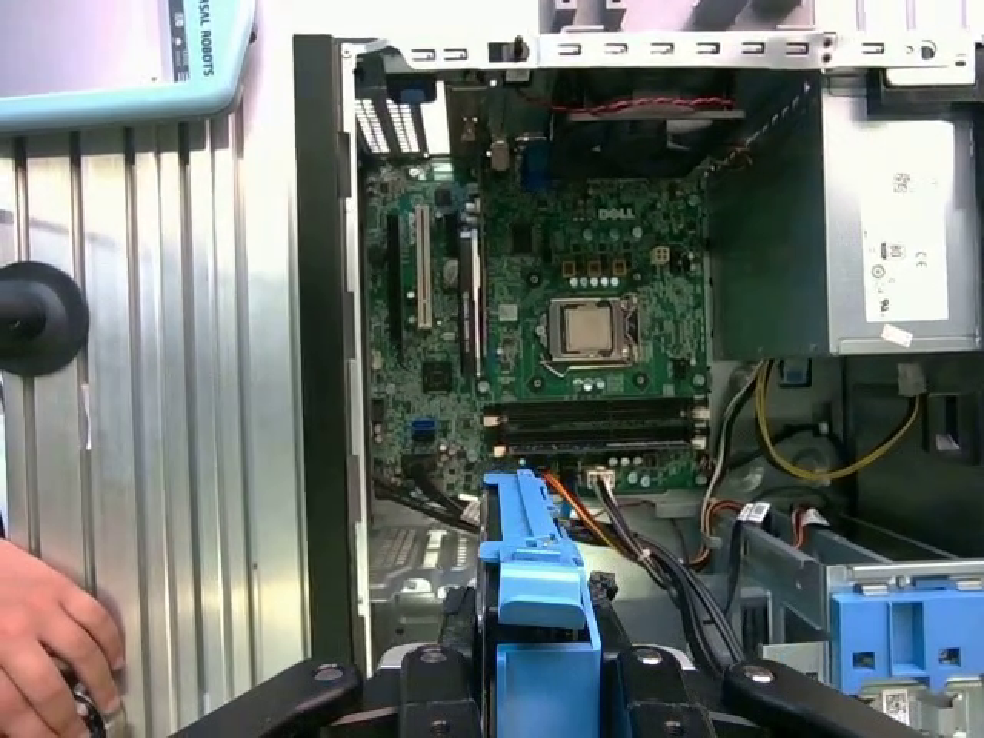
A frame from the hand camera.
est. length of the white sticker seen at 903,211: 9cm
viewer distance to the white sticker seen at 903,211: 30cm
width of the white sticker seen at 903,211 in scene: 4cm
